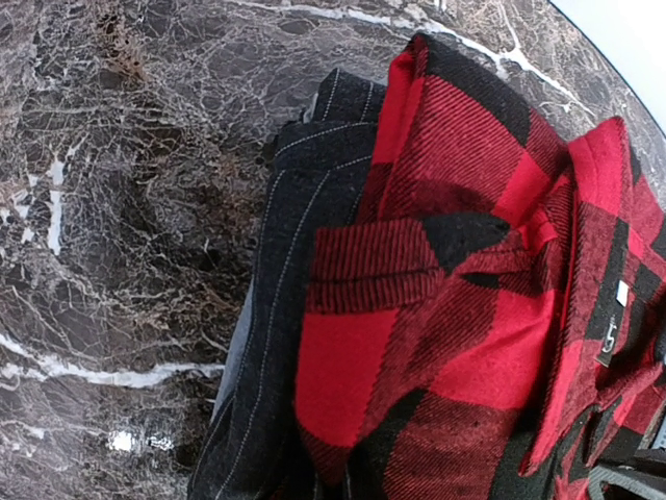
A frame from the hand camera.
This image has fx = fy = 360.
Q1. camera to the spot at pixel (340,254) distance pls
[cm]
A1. 7 cm

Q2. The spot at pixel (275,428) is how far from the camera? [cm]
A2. 8 cm

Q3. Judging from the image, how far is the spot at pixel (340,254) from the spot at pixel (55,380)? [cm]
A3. 15 cm

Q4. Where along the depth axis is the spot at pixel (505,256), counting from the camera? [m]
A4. 0.08 m

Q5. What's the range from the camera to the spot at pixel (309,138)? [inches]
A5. 4 in

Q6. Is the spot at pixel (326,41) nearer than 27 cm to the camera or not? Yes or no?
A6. Yes

